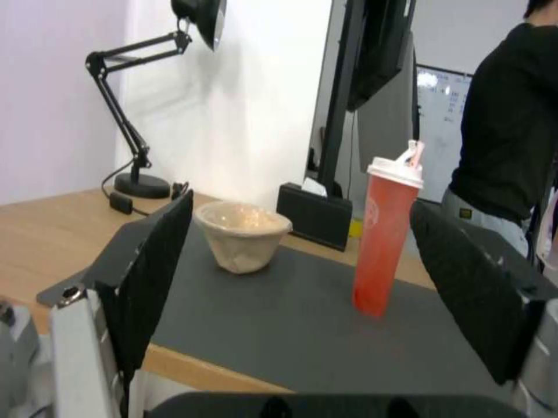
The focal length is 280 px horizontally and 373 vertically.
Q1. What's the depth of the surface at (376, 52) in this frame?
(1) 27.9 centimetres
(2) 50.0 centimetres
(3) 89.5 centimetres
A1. (3)

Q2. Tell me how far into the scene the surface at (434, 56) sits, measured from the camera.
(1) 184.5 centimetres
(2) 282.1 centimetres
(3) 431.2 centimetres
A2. (2)

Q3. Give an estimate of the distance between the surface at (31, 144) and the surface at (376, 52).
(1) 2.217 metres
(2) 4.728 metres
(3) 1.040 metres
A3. (3)

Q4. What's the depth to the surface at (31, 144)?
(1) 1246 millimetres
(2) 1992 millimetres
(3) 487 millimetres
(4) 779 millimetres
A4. (4)

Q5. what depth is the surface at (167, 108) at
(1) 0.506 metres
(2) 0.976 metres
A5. (2)

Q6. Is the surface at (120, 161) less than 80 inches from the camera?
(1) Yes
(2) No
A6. (1)

